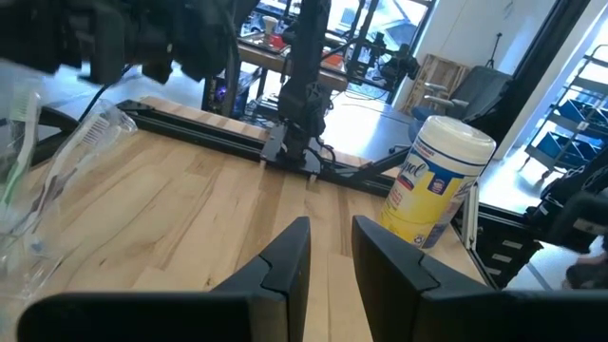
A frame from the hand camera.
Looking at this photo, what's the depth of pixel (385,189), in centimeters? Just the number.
65.0

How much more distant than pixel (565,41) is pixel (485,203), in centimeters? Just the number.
22.0

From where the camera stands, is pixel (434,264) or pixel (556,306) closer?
pixel (556,306)

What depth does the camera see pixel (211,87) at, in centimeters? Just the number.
227.8

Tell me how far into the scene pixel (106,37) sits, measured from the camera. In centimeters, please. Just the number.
21.2

